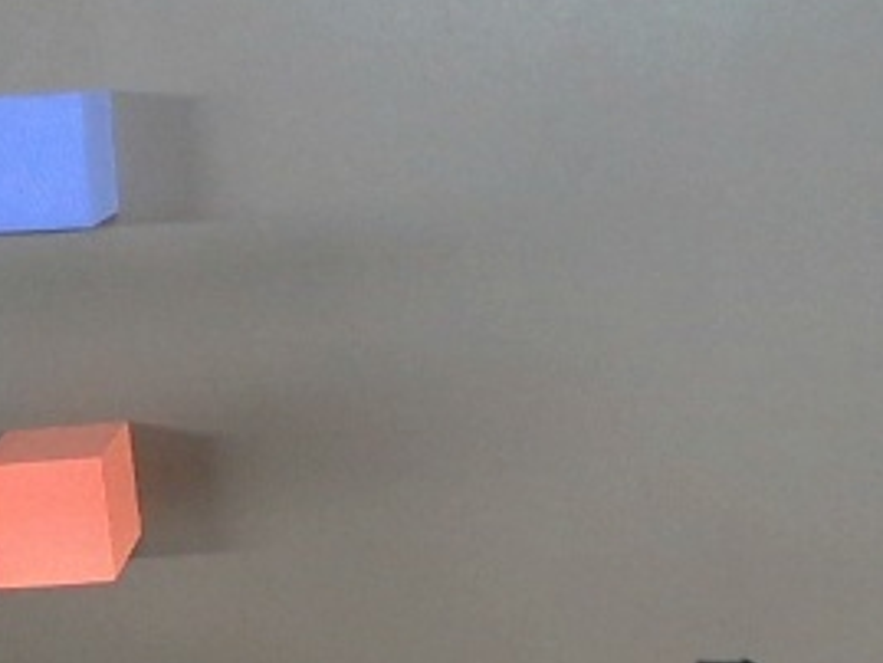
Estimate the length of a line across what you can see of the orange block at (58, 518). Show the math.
Real span ≈ 7.7 cm
Endpoints: (49, 426), (65, 586)
Span in pixels = √((65 - 49)² + (586 - 426)²) = 161 px
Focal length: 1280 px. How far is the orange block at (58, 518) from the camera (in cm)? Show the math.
Distance = focal length · real span / span in pixels = 1280 · 7.7 / 161 = 61.2 cm
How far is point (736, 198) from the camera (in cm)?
62.0
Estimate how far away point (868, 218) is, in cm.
62.0
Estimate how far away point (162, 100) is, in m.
0.617
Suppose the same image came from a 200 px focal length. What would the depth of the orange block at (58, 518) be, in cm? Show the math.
Distance = focal length · real span / span in pixels = 200 · 7.7 / 161 = 9.6 cm
